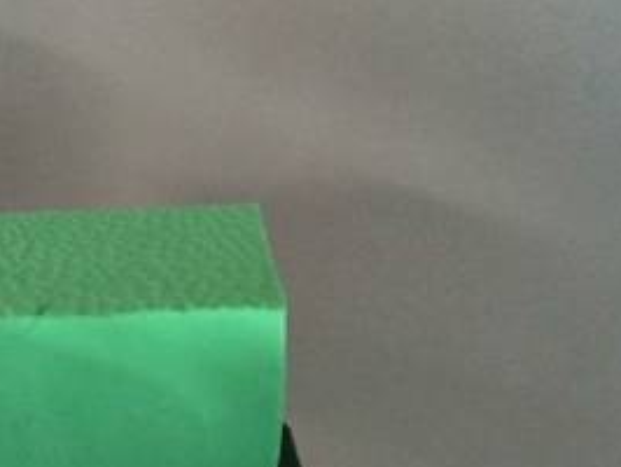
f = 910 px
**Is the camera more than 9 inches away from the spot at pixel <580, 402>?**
yes

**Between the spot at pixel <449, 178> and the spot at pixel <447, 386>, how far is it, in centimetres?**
The distance is about 6.8 centimetres.

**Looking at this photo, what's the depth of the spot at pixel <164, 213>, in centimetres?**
The camera is 16.9 centimetres from the spot at pixel <164, 213>.

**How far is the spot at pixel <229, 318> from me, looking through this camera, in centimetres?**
Looks like 12.2 centimetres.

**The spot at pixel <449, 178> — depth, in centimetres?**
I'd estimate 26.8 centimetres.

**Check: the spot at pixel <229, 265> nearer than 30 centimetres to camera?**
yes

